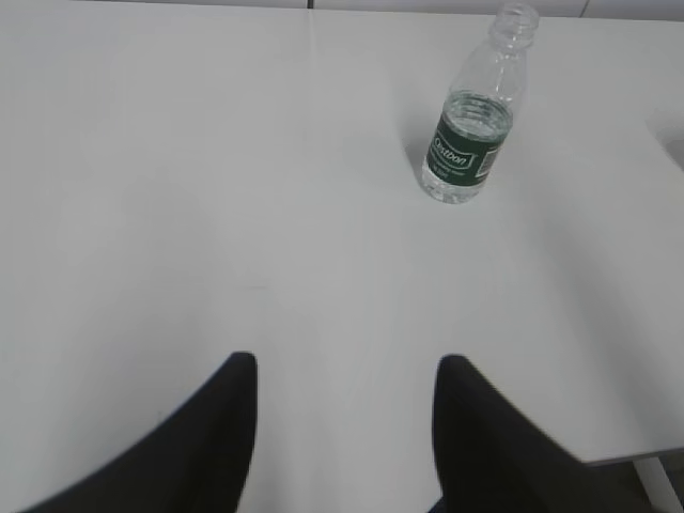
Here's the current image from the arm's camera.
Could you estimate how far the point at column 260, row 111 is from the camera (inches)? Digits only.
20.6

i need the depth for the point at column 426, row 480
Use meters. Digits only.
0.313

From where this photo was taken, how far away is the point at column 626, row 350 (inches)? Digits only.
15.3

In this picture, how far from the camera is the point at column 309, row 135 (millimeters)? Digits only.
507

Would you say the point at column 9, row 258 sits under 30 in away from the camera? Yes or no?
yes

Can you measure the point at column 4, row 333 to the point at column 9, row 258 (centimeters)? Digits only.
6.4

